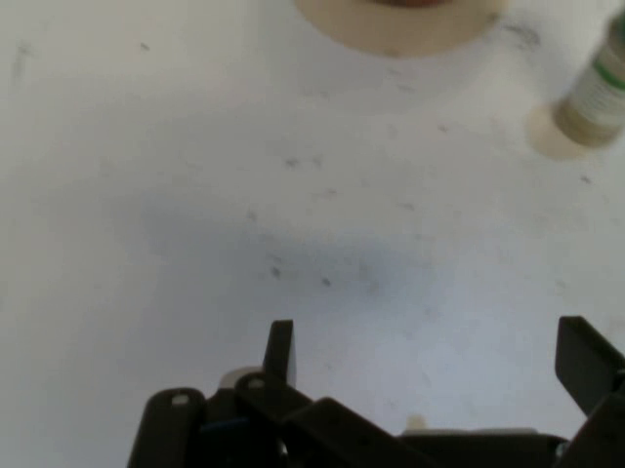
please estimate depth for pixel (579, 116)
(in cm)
It's 34.3 cm away.
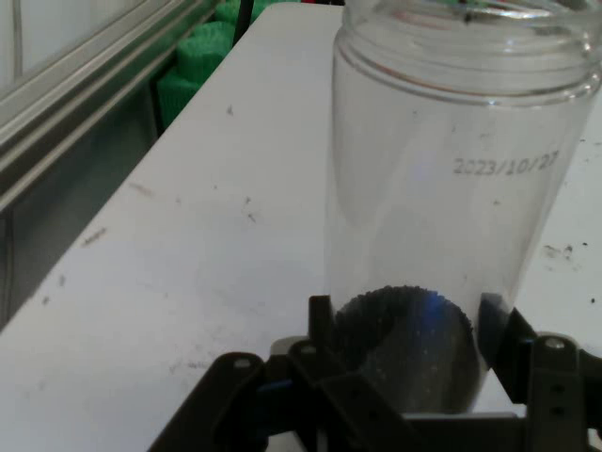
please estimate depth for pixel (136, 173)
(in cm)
It's 41.4 cm away.
